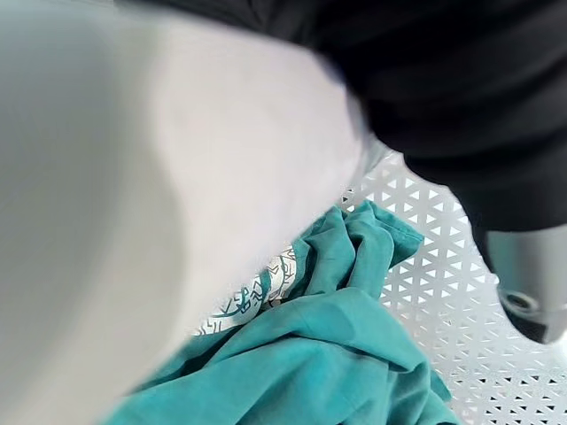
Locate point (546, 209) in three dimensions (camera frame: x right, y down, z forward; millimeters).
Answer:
(64, -3, 67)

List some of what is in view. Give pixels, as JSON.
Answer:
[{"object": "teal garment", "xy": [319, 355]}]

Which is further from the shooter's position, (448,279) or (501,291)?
(448,279)

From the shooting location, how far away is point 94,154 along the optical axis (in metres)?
0.041

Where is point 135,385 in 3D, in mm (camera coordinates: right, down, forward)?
(-36, 38, 62)

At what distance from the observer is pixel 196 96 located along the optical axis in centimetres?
4.6

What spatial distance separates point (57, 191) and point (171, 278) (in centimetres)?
2.1

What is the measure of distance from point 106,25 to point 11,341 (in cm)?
4.5

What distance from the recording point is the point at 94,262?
40 mm

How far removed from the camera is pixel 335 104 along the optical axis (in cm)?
6.3

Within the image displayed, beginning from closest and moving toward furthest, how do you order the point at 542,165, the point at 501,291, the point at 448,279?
the point at 542,165, the point at 501,291, the point at 448,279

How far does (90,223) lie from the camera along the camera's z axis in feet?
0.135

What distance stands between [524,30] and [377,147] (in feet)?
0.124

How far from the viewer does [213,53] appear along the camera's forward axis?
4.6 centimetres

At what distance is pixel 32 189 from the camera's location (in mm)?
37

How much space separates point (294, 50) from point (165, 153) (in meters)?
0.035

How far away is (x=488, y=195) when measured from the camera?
6.6cm

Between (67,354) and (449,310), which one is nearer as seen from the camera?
(67,354)
